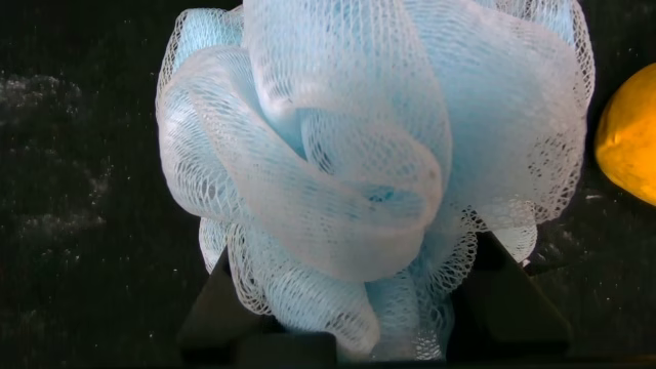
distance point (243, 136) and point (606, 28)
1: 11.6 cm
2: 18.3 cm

2

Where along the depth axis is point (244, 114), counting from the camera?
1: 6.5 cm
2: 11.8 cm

1

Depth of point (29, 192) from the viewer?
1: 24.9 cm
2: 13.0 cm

2

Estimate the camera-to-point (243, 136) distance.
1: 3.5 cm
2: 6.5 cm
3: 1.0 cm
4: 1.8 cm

2

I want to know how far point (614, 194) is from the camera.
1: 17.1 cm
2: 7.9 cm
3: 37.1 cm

1

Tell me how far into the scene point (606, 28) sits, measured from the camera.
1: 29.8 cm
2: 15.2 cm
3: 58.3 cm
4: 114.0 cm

2

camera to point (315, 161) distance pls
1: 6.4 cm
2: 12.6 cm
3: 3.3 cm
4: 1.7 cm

1

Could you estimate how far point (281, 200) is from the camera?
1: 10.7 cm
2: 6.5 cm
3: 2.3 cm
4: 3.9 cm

2

